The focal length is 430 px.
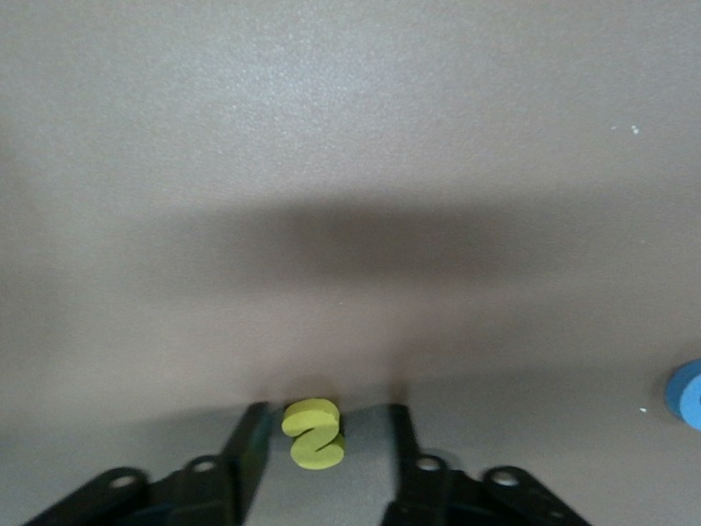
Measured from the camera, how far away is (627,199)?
13.7cm

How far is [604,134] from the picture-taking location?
13.2cm

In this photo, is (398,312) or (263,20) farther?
(398,312)

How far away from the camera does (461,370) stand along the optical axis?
0.497 feet

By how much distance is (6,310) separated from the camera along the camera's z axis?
5.72 inches

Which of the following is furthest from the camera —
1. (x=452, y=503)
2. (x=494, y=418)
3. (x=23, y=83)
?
(x=494, y=418)

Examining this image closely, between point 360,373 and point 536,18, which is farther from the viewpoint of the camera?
point 360,373

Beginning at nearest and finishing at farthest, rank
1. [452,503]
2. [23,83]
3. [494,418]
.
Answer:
1. [452,503]
2. [23,83]
3. [494,418]

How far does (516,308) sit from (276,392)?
90mm

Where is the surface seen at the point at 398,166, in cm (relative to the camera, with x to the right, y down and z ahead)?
(1.4, -3.2, 13.4)

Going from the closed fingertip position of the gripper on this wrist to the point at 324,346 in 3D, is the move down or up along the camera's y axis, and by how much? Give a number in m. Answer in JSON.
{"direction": "up", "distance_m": 0.035}

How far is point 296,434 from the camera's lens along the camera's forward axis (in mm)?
150

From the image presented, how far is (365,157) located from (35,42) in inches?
4.06

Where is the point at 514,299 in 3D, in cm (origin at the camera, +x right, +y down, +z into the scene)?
(5.5, 1.1, 14.5)

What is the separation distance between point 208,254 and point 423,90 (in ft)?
0.28

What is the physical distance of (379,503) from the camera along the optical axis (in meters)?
0.17

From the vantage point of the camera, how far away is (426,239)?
140 millimetres

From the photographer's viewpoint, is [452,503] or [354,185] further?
[354,185]

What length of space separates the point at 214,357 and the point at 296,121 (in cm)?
8.5

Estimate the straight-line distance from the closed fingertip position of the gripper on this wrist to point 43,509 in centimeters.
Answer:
11.6

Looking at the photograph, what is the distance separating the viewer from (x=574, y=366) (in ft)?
0.50

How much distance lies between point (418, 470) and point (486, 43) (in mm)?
124

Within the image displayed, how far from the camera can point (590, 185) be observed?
0.14 m

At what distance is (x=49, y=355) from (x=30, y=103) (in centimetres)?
8.4

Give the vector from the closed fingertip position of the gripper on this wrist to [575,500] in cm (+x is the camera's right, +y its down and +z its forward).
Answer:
(9.8, 2.9, 0.1)

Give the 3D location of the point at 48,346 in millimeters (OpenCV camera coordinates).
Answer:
(-108, 28, 149)

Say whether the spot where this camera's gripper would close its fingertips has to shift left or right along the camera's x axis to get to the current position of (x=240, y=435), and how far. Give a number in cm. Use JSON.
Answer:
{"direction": "left", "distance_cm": 2.6}
